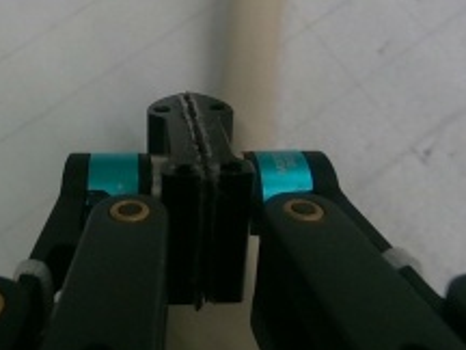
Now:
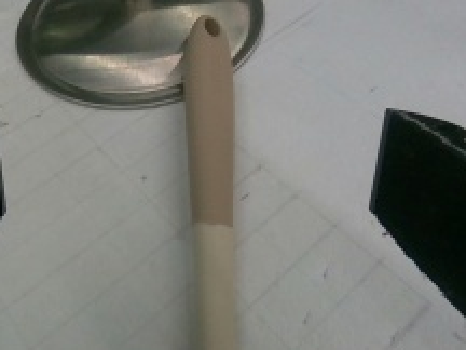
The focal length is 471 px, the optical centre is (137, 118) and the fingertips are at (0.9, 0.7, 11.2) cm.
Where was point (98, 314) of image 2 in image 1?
[100, 17]
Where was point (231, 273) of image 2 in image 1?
out of view
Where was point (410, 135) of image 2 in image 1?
out of view
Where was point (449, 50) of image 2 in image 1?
out of view
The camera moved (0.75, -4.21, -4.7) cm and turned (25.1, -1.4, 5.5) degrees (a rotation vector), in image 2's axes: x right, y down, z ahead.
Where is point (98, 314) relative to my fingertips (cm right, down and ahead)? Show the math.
In image 1: (100, 17)
Lens distortion: small
Without the rotation = (100, 17) rotated by (-25.1, 1.4, -5.5) degrees = (112, 230)
Disparity in y = 230 - 314 = -84 px
Pixels from centre = 230 - 118 = 112 px
Depth = (focal length * move down - pixels from centre * move ahead) / disparity = (471 * (-4.21) - 112 * (-4.7)) / (-84) = (-1982.91 - (-526.4)) / (-84) = -1456.51 / (-84) = 17.3 cm
Right of the camera = (x - centre x) * depth / focal length = (98 - 137) * 17.3 / 471 = -1.4 cm
Down from the camera = (y - centre y) * depth / focal length = (314 - 118) * 17.3 / 471 = 7.2 cm
Offset = (right, down, depth) - fingertips = (-1.4, 7.2, 17.3) - (0.9, 0.7, 11.2) = (-2.3, 6.5, 6.1) cm
Between the fingers? no
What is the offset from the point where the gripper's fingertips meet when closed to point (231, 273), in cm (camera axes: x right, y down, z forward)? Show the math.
In image 1: out of view, so can't triangulate
Depth ≈ 17.3 cm
Right of the camera = (x - centre x) * depth / focal length = (231 - 137) * 17.3 / 471 = 3.5 cm
Down from the camera = (y - centre y) * depth / focal length = (273 - 118) * 17.3 / 471 = 5.7 cm
Offset = (right, down, depth) - fingertips = (3.5, 5.7, 17.3) - (0.9, 0.7, 11.2) = (2.6, 5.0, 6.1) cm
Between the fingers? no
